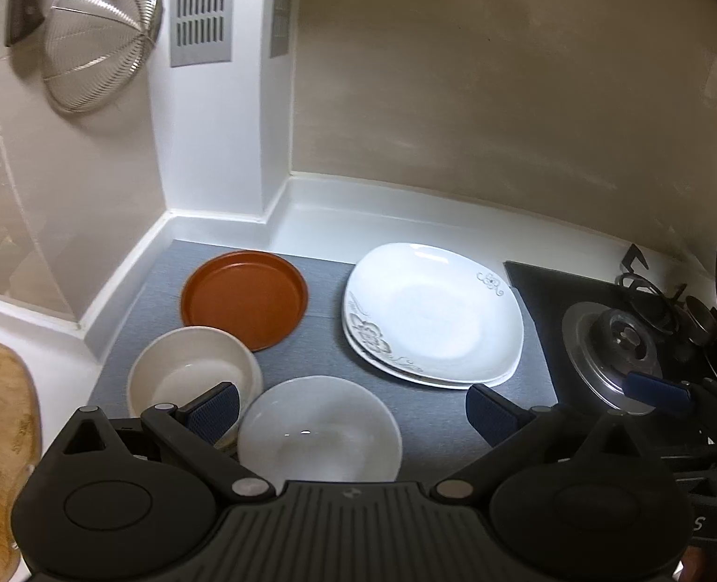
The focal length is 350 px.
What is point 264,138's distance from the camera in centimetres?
38.7

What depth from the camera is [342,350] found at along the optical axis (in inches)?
14.20

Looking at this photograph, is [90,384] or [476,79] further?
[476,79]

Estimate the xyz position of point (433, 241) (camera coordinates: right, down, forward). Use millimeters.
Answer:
(118, -79, 539)

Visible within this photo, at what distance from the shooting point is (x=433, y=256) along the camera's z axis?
1.458 ft

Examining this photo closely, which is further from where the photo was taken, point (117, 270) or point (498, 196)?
point (498, 196)

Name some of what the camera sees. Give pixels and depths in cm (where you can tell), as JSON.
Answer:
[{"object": "wooden board", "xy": [11, 439]}, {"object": "black gas hob", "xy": [543, 289], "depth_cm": 48.3}, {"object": "cream bowl", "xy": [192, 368], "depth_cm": 30.3}, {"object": "shallow white bowl", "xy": [318, 432], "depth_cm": 26.5}, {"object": "grey mat", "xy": [435, 425], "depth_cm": 30.9}, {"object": "round brown plate", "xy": [244, 298], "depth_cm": 38.8}]

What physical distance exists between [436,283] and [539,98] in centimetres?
33.7

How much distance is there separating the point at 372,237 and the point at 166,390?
361 millimetres

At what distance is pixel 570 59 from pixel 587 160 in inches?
7.20

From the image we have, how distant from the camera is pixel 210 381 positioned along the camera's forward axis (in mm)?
303

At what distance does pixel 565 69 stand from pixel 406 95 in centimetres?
25.9

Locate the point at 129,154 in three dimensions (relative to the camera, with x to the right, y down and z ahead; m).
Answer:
(-0.263, -0.160, 0.315)

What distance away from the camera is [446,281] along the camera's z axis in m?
0.44

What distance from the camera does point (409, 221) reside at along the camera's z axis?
57.2cm

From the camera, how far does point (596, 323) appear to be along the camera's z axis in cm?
40.8

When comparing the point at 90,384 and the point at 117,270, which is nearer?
the point at 90,384

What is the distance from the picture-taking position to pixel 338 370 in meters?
0.34
